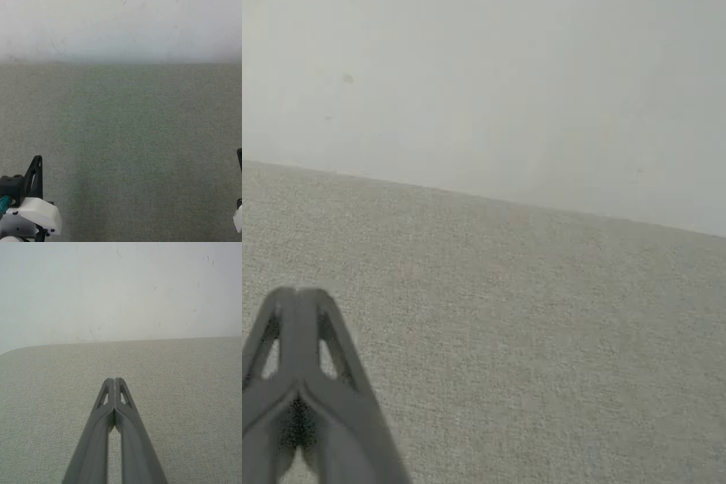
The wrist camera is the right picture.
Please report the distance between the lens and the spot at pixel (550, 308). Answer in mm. 389
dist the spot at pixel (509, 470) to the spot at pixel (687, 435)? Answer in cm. 10.4
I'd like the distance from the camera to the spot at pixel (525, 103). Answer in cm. 61.7
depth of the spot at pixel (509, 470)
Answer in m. 0.276
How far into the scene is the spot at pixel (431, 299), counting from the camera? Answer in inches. 14.0
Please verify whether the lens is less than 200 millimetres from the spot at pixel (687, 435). no
